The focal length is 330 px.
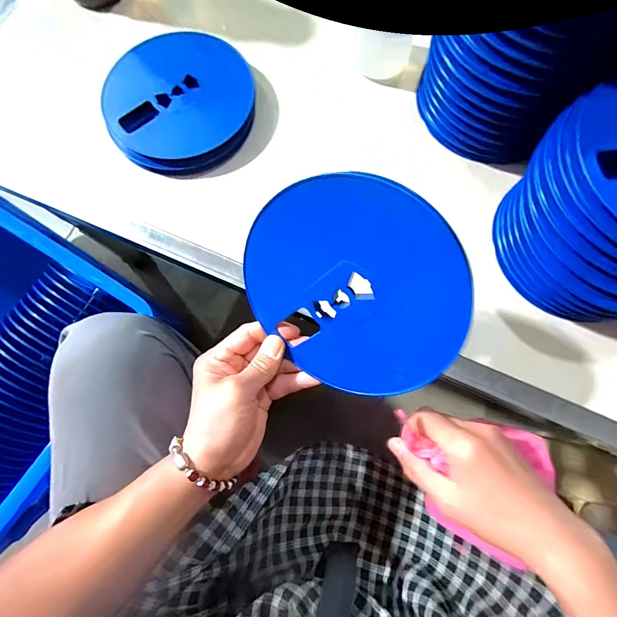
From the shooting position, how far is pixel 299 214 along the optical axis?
228 millimetres

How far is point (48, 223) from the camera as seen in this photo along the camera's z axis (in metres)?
0.798

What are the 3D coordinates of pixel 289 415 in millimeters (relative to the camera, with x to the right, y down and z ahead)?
(-45, 251, 770)

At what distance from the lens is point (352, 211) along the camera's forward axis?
0.213 m

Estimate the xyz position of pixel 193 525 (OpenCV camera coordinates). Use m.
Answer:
(-0.109, 0.207, 0.311)

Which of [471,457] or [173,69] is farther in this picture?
[173,69]

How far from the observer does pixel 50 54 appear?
504mm

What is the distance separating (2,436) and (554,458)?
1.018 meters

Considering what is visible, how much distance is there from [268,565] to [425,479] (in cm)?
23.5

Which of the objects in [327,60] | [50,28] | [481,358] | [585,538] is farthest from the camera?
[50,28]

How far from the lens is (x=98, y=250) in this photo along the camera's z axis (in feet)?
3.098

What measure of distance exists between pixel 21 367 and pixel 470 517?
1.951ft

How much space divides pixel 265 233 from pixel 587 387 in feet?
1.143

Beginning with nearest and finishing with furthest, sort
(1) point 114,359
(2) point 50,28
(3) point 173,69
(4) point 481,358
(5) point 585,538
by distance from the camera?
(5) point 585,538, (1) point 114,359, (4) point 481,358, (3) point 173,69, (2) point 50,28

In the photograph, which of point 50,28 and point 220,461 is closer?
point 220,461

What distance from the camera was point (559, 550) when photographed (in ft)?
0.756

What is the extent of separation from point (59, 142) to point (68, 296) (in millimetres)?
325

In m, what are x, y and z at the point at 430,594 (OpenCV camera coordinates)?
(0.129, 0.303, 0.346)

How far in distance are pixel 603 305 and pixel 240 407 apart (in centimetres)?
34.3

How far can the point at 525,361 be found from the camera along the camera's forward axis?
1.091ft

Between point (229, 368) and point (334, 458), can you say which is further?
point (334, 458)

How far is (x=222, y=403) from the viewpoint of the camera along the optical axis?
10.25 inches

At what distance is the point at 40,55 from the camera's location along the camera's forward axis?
19.56 inches
